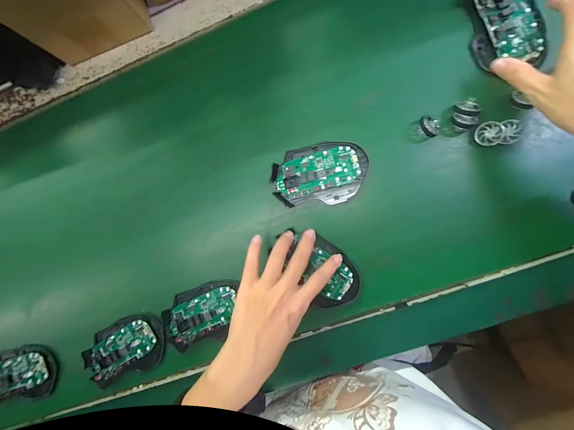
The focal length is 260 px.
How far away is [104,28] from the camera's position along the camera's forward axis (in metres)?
0.333

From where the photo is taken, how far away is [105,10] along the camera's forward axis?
1.031 feet

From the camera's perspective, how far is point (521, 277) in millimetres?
286

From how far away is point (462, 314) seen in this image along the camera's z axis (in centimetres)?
29.9

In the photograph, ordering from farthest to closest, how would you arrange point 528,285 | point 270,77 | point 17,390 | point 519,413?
1. point 519,413
2. point 17,390
3. point 270,77
4. point 528,285

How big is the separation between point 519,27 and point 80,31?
0.523 meters

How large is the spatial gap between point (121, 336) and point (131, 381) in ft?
0.240

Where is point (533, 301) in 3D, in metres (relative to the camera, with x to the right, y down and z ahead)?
(0.270, 0.095, 0.283)

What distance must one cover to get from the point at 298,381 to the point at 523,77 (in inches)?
16.17

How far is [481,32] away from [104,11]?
447 mm

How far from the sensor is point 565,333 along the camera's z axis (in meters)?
0.613

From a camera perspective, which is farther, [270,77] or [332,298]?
[270,77]

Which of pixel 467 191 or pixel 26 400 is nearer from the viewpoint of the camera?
pixel 467 191

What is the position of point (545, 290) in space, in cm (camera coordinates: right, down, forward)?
(28.2, 8.3, 28.0)

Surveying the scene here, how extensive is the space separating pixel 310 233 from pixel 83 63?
15.43 inches

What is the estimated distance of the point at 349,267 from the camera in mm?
311

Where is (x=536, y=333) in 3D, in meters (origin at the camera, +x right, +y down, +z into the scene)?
(0.671, 0.320, 0.694)

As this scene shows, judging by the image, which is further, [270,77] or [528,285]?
[270,77]

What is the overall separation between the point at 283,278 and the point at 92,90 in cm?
37.9

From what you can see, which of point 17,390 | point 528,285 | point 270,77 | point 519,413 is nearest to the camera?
point 528,285

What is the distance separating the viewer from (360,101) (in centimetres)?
33.2

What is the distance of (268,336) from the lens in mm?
246

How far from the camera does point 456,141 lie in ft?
0.996
